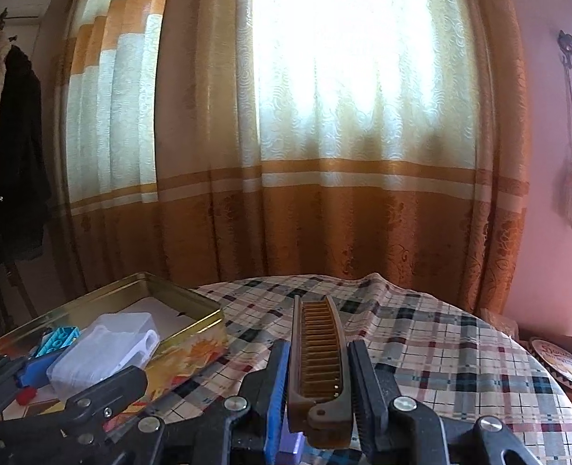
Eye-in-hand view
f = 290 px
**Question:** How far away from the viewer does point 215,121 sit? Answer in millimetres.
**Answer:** Close to 760 millimetres.

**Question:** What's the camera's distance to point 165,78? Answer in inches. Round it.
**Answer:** 27 inches, roughly.

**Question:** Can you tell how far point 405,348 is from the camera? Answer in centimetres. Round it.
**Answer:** I'd estimate 26 centimetres.

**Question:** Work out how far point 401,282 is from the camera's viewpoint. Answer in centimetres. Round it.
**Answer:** Looks like 63 centimetres.

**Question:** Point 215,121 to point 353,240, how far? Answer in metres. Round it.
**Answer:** Best guess: 0.50 metres.

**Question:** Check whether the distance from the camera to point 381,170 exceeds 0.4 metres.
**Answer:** Yes.

